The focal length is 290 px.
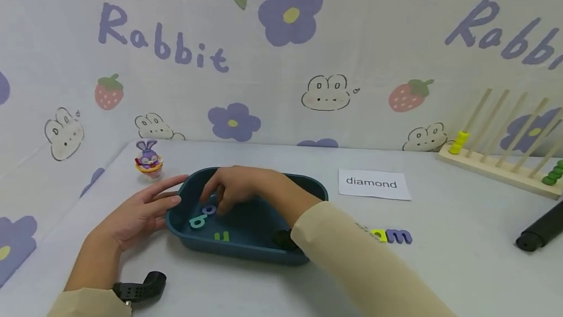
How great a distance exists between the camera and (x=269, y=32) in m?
0.496

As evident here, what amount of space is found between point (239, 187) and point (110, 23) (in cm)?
42.8

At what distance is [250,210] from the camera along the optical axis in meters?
0.478

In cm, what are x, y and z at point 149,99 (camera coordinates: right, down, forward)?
(-29.7, -14.9, 62.7)

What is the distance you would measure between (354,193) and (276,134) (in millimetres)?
232

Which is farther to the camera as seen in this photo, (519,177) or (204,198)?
(519,177)

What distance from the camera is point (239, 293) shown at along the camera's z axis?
38.8 centimetres

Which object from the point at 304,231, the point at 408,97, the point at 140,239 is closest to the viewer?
the point at 304,231

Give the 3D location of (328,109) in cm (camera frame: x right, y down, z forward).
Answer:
(9.8, -11.3, 60.4)

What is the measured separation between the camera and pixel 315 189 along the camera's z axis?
1.532ft

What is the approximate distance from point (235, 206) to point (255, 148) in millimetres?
234

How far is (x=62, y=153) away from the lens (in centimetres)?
47.3

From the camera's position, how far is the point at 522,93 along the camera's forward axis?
1.716ft

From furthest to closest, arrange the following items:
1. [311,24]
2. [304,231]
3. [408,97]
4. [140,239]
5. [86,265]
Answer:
1. [408,97]
2. [311,24]
3. [140,239]
4. [86,265]
5. [304,231]

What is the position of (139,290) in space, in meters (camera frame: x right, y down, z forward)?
(-0.185, 0.190, 0.360)

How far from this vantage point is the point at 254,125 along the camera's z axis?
0.649m

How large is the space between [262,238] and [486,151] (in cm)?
53.8

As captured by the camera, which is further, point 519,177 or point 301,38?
point 519,177

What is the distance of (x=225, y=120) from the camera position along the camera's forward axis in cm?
64.2

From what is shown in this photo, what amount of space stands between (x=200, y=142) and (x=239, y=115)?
5.36 inches

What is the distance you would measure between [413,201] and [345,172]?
0.139 meters

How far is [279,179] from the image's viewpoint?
1.288 feet
